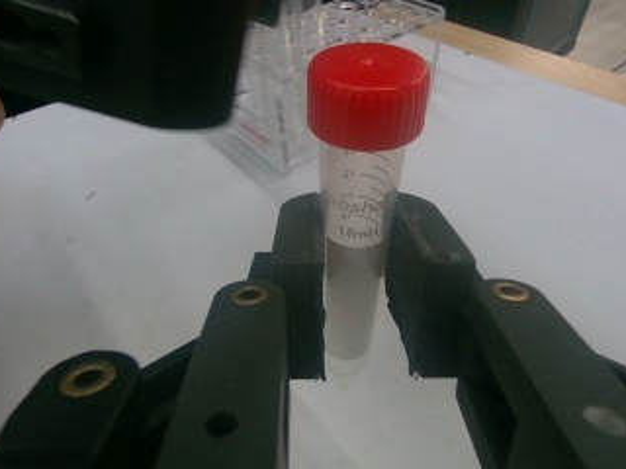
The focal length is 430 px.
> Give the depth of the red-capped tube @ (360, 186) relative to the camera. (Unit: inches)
Around 2.8 in.
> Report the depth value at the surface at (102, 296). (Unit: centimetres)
Its depth is about 23.4 cm.
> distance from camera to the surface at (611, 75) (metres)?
Its depth is about 0.411 m.
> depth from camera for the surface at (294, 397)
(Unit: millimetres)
The surface at (294, 397) sits about 189 mm away.
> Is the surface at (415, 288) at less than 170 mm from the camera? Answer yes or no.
yes
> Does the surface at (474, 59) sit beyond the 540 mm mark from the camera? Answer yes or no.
no
